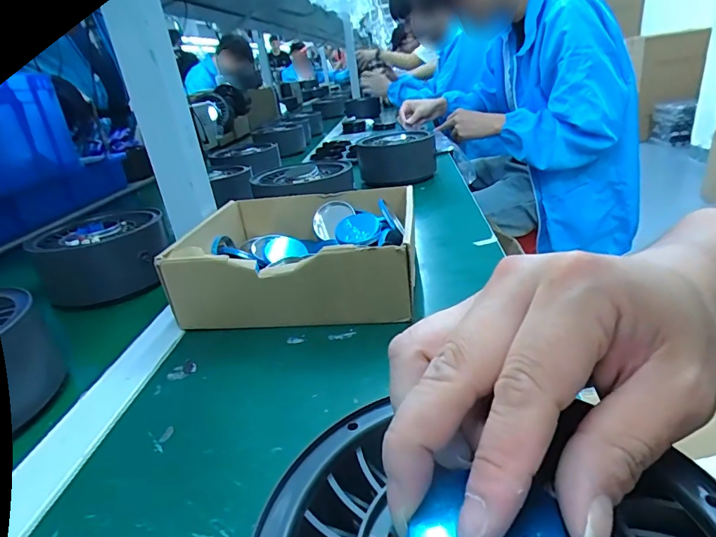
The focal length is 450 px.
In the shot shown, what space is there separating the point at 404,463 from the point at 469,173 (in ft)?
3.15

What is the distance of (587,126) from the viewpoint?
102.8 centimetres

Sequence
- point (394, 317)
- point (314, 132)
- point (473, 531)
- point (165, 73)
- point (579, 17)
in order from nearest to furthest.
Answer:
point (473, 531), point (394, 317), point (165, 73), point (579, 17), point (314, 132)

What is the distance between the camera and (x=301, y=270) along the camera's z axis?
13.60 inches

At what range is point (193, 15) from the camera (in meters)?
1.48

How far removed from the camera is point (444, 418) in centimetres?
13.7

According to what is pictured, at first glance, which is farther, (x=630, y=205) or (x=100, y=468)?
(x=630, y=205)

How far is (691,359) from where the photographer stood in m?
0.13

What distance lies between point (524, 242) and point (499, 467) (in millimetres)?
1265

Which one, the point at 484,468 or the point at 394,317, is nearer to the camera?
the point at 484,468

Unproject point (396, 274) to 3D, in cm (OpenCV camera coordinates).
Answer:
(2.9, 0.5, 34.2)

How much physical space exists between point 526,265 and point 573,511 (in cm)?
7.5

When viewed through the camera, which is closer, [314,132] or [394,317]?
[394,317]

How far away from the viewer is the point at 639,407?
0.13 meters

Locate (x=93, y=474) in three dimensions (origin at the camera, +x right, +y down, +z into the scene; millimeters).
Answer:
(-152, 119, 257)

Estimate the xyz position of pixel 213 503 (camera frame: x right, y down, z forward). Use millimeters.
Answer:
(-74, 121, 229)

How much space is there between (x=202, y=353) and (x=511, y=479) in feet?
0.96

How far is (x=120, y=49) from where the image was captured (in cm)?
38.7

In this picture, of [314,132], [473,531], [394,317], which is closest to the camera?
[473,531]

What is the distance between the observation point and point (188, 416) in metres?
0.29

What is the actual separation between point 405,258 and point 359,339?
0.07m

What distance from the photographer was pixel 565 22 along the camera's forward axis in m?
0.98
